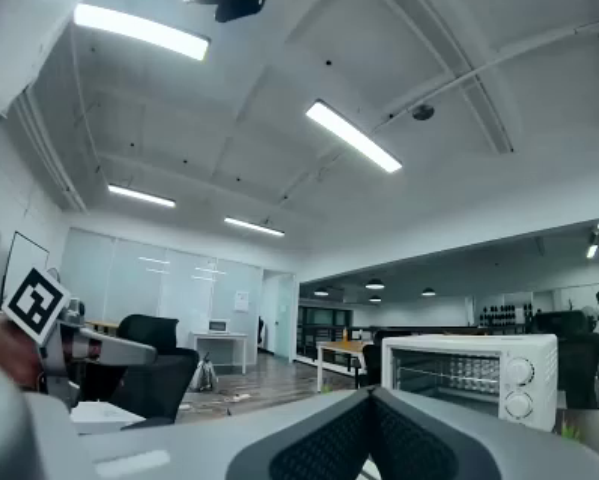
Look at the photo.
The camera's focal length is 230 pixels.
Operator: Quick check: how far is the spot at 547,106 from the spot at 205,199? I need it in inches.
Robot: Going straight from the spot at 547,106 to the spot at 205,199 covers 243.3 inches.
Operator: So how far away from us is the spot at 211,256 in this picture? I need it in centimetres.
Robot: From the viewpoint of this photo, the spot at 211,256 is 523.0 centimetres away.
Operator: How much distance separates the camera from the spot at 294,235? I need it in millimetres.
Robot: The distance between the lens and the spot at 294,235 is 6257 millimetres.
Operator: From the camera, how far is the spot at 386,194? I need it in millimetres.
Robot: The spot at 386,194 is at a depth of 3869 millimetres.
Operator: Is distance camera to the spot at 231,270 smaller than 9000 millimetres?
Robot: yes
